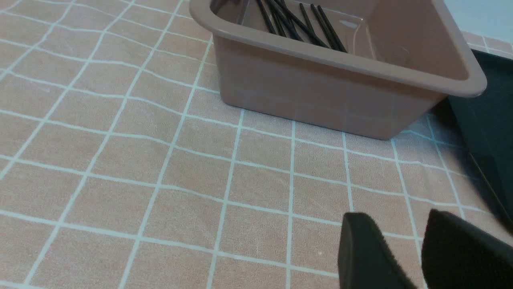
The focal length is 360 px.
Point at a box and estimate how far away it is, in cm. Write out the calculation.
Position in the image: (320, 92)
Endpoints: (218, 70), (481, 70)
Size in pixels = 481 - 218 = 263 px
Real size ≈ 21.6 cm
Depth = focal length · real size / size in pixels = 360 · 21.6 / 263 = 29.6 cm
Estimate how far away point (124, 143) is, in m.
0.28
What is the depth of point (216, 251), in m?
0.24
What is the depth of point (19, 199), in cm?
23.2
